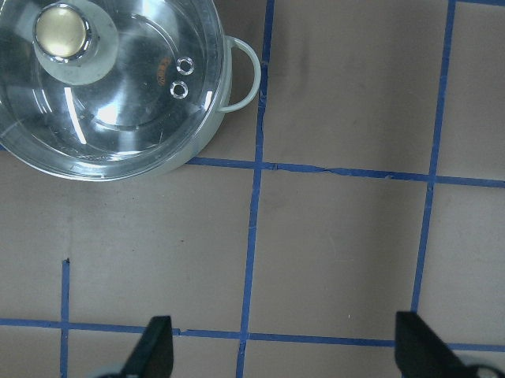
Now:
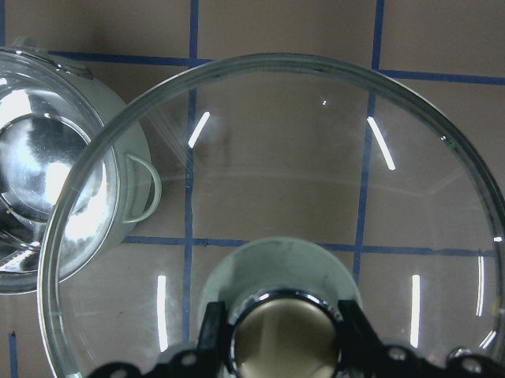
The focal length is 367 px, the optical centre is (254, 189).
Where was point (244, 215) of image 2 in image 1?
[316, 139]
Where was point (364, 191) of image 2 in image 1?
[439, 118]
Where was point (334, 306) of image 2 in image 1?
moved
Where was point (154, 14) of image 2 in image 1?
out of view
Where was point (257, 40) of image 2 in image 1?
out of view
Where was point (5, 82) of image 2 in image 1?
out of view
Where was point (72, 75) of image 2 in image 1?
out of view
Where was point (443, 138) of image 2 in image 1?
out of view
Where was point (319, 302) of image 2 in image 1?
out of view
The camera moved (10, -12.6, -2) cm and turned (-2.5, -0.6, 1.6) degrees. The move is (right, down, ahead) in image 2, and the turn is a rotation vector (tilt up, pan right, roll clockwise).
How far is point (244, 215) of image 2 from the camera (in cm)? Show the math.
In image 1: (316, 139)
Lens distortion: small
With the camera's turn undone = (316, 139) rotated by (2.5, 0.6, -1.6) degrees = (319, 121)
Parallax in y = 121 - 215 = -94 px
Pixels from centre = 121 - 189 = -68 px
Depth = (focal length · move down - pixels from centre · move ahead) / parallax = (367 · (-12.6) - (-68) · (-2)) / (-94) = (-4624.2 - 136) / (-94) = -4760.2 / (-94) = 50.6 cm
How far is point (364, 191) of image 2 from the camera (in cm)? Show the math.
In image 1: (439, 118)
Lens distortion: small
With the camera's turn undone = (439, 118) rotated by (2.5, 0.6, -1.6) degrees = (443, 96)
Parallax in y = 96 - 191 = -95 px
Pixels from centre = 96 - 189 = -93 px
Depth = (focal length · move down - pixels from centre · move ahead) / parallax = (367 · (-12.6) - (-93) · (-2)) / (-95) = (-4624.2 - 186) / (-95) = -4810.2 / (-95) = 50.6 cm
